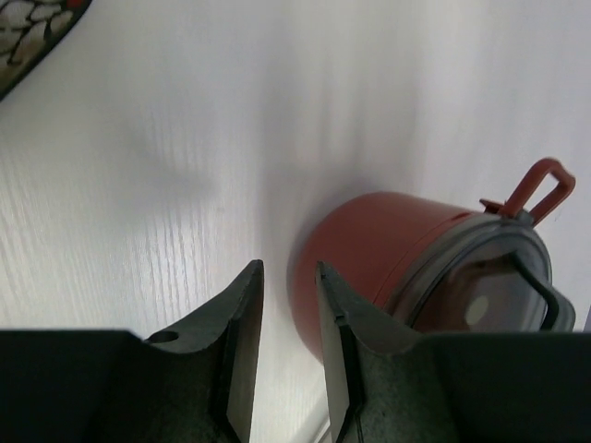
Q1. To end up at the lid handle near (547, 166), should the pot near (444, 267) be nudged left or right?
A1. Right.

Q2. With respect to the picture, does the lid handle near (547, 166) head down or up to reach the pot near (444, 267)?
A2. Down.

